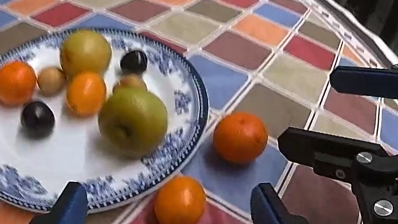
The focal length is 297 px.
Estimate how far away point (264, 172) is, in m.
0.217
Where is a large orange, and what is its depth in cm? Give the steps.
Position in the image: (240, 136)
Edges: (227, 162), (252, 113)
Apparent size = √((252 − 227)² + (162 − 113)²) = 55 px
True size ≈ 4.0 cm
Distance = focal length × true size / apparent size = 297 × 4.0 / 55 = 21.6 cm
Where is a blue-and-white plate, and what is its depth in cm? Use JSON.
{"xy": [4, 174], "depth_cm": 18.3}
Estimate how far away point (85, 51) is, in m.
0.243
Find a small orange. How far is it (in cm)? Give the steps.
Position in the image: (179, 202)
Edges: (157, 223), (202, 186)
Apparent size = √((202 − 157)² + (223 − 186)²) = 58 px
True size ≈ 3.5 cm
Distance = focal length × true size / apparent size = 297 × 3.5 / 58 = 17.9 cm
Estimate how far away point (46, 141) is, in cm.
21.7
